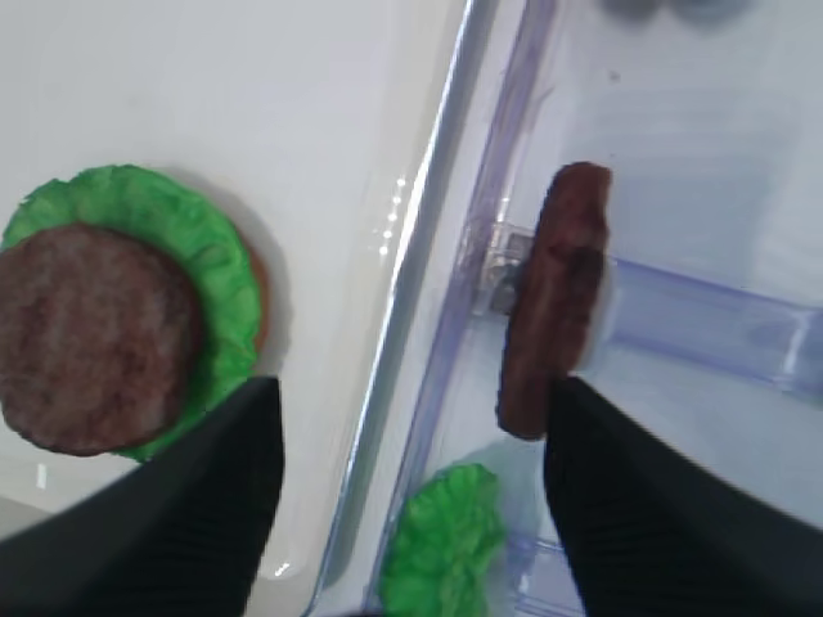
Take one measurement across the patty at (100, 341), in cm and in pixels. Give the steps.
Physical size ≈ 8.7 cm
Edge pixels: (100, 228), (100, 451)
Size in the image = 451 - 228 = 223 px
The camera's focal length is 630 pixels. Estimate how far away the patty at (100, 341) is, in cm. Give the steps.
Depth = focal length · physical size / size in the image = 630 · 8.7 / 223 = 24.6 cm
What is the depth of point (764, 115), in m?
0.239
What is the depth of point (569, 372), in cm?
17.1
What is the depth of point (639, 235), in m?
0.252
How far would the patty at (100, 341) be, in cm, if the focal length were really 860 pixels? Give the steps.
Depth = focal length · physical size / size in the image = 860 · 8.7 / 223 = 33.6 cm
